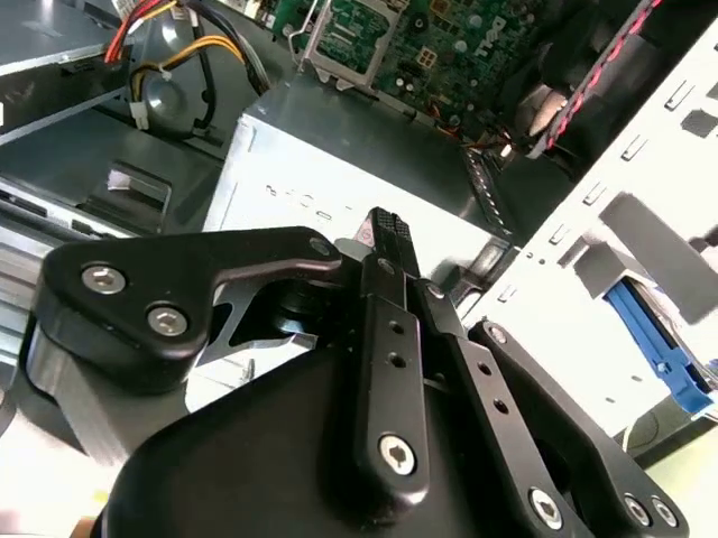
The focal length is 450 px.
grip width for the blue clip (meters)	0.023
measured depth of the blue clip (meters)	0.301
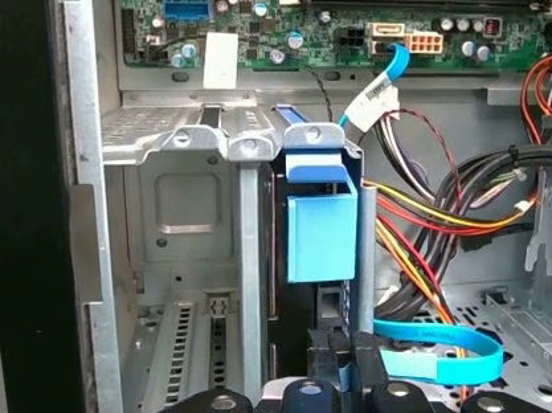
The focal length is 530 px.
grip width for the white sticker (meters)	0.014
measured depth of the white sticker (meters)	0.221
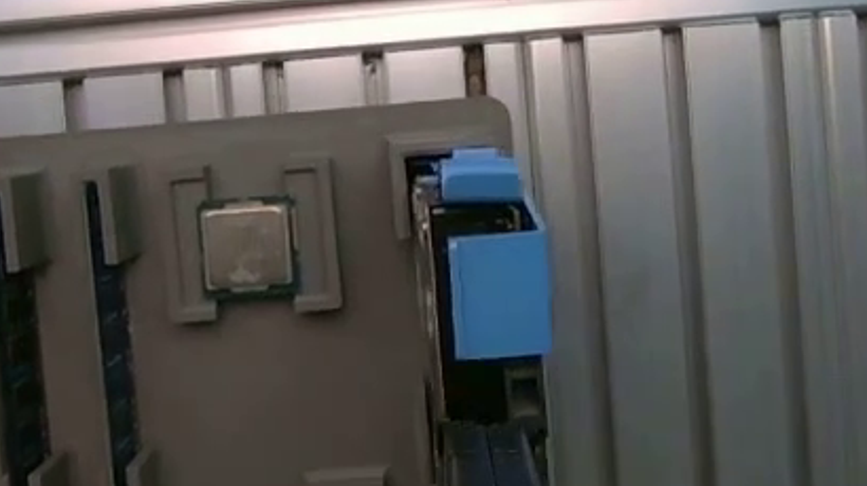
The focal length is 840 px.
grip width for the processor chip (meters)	0.034
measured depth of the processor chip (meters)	0.312
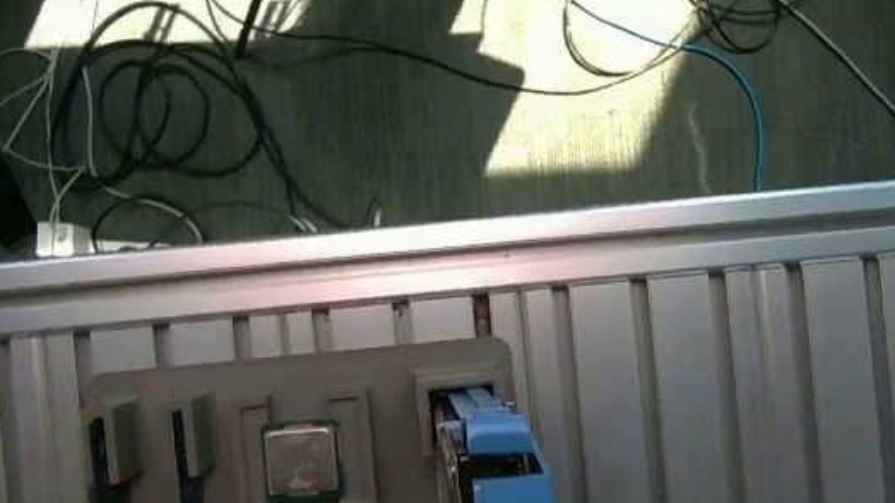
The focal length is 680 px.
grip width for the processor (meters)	0.035
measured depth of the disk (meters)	0.177
